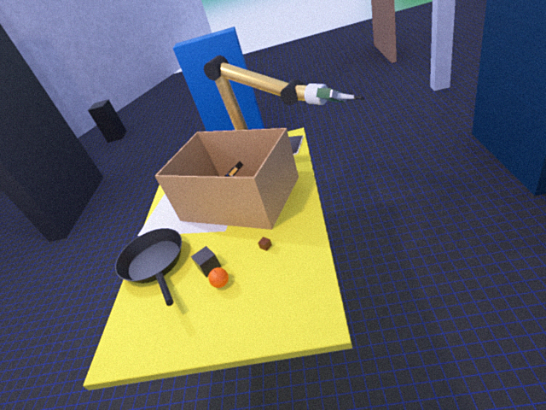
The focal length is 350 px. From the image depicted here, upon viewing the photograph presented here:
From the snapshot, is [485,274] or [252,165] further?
[485,274]

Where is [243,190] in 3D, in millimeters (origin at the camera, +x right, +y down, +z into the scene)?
(-94, -48, 1126)

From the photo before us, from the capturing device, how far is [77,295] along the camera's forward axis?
2.15m

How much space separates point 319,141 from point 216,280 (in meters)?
2.01

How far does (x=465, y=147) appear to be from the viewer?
2305 mm

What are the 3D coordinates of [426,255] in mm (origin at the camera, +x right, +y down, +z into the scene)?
(758, 250, 1733)

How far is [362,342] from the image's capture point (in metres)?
1.48

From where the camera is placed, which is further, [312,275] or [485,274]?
[485,274]

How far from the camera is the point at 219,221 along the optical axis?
1286mm

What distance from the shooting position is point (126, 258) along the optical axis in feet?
4.10

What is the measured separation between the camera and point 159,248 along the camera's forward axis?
1.27m

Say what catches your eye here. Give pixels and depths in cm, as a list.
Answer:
- cube [206,260]: 108.5 cm
- pan [151,259]: 124.2 cm

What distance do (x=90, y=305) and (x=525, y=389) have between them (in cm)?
210.7

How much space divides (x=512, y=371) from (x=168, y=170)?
1.44 m

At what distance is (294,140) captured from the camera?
63.94 inches

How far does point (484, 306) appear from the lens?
147.0 centimetres

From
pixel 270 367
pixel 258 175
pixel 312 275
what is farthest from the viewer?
pixel 270 367

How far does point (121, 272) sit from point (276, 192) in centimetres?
59.2
